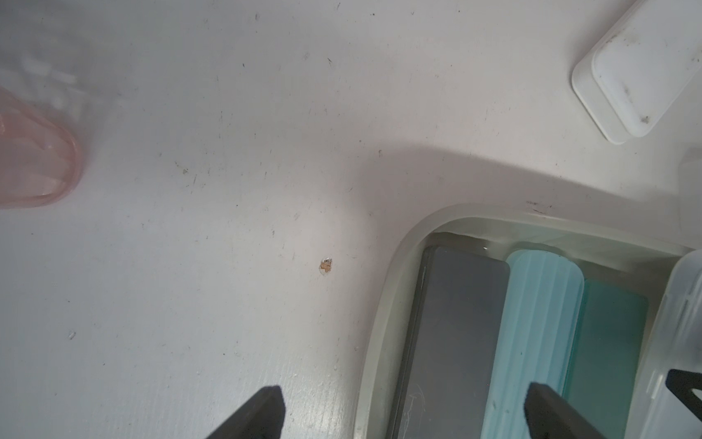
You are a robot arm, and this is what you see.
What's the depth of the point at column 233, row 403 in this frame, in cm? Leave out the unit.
21

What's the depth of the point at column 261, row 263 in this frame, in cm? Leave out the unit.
22

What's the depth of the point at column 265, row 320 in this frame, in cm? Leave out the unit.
22

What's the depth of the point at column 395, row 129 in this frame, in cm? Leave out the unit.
24

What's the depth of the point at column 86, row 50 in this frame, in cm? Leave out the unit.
21

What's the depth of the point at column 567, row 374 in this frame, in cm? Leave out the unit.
22

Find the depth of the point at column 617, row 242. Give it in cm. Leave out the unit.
19

